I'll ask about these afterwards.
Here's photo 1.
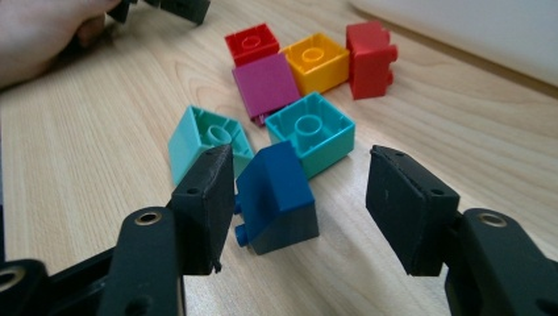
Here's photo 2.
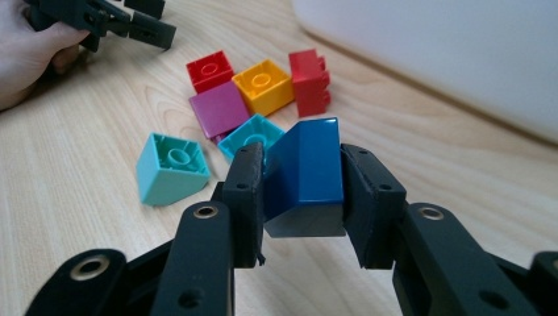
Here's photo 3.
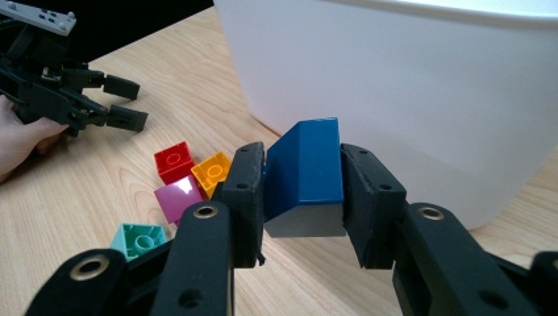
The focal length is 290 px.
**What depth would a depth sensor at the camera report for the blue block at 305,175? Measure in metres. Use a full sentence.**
The distance between the lens and the blue block at 305,175 is 0.089 metres.

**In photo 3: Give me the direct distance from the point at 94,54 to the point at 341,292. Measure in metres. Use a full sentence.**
The actual distance between the point at 94,54 and the point at 341,292 is close to 0.891 metres.

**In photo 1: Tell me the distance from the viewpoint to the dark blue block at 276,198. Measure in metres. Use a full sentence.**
The dark blue block at 276,198 has a depth from the camera of 0.104 metres.

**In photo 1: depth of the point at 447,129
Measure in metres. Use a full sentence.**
In camera coordinates, the point at 447,129 has a depth of 0.148 metres.

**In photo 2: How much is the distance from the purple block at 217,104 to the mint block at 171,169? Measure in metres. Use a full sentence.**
The distance of the purple block at 217,104 from the mint block at 171,169 is about 0.053 metres.

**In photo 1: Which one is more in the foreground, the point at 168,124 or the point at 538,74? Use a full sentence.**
Of the point at 538,74 and the point at 168,124, the one nearer the lens is the point at 538,74.

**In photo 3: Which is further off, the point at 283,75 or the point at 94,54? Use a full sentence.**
Of the pair the point at 283,75 and the point at 94,54, the one farther out is the point at 94,54.

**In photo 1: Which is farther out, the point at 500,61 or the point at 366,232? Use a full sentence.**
Checking the point at 500,61 against the point at 366,232, the farther from the camera turns out to be the point at 500,61.

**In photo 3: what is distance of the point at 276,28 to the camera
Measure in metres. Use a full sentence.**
The distance between the lens and the point at 276,28 is 0.181 metres.

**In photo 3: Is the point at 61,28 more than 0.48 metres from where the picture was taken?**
no

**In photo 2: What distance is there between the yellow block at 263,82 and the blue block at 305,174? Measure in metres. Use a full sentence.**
The real-world distance between the yellow block at 263,82 and the blue block at 305,174 is approximately 0.130 metres.

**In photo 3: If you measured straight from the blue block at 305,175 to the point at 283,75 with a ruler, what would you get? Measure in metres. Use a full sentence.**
The direct distance between the blue block at 305,175 and the point at 283,75 works out to 0.138 metres.

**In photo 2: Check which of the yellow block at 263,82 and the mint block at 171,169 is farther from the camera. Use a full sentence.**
Checking the yellow block at 263,82 against the mint block at 171,169, the farther from the camera turns out to be the yellow block.

